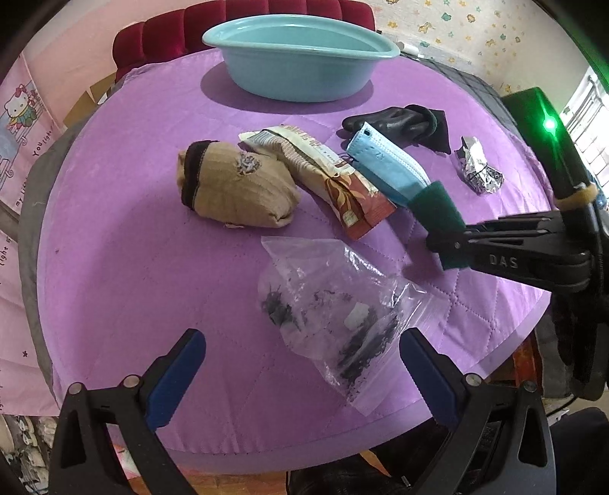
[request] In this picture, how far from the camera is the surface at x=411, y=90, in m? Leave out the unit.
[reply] 0.301
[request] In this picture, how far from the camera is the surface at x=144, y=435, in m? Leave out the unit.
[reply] 0.040
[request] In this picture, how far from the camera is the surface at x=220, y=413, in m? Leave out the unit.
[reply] 0.132
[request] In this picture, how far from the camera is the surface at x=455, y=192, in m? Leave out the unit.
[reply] 0.219
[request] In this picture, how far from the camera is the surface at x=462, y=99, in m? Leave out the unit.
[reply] 0.323
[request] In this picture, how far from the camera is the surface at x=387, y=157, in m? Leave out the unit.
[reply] 0.173
